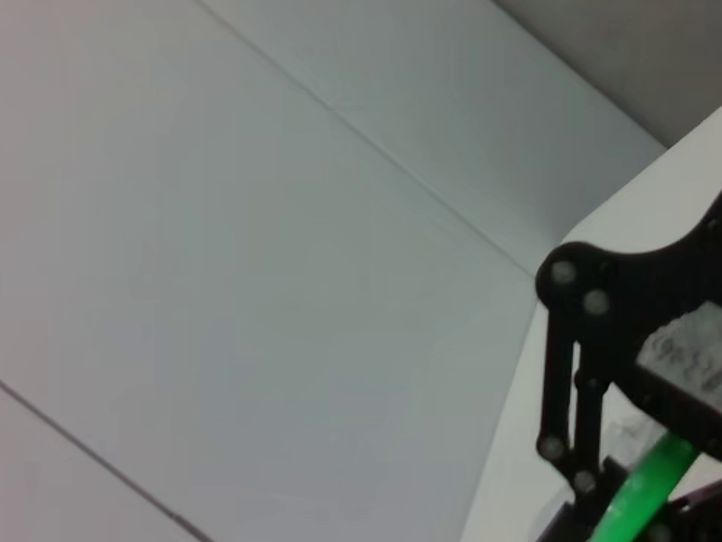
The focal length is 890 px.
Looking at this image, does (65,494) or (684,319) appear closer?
(684,319)

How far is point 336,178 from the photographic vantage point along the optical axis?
612 mm

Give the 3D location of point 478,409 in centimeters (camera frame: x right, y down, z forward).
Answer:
(7.7, 9.1, 58.9)

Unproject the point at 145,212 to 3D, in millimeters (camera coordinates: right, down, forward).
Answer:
(-127, -34, 519)

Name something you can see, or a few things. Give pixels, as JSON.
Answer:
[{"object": "strip", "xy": [635, 500]}]

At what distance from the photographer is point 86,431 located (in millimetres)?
444

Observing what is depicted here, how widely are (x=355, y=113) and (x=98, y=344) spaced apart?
0.276 m

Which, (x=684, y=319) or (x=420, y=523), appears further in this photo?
(x=420, y=523)

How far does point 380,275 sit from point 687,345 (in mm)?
431

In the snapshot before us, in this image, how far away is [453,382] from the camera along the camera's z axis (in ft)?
1.927

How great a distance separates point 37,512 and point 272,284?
193 millimetres

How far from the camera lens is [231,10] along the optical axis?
63.2cm

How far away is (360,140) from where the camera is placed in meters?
0.639

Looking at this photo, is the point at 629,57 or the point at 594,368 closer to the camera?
the point at 594,368

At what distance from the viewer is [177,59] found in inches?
23.01

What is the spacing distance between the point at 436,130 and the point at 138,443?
35.4cm

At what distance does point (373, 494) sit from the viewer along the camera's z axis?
517mm

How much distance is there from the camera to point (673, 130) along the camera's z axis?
860 millimetres
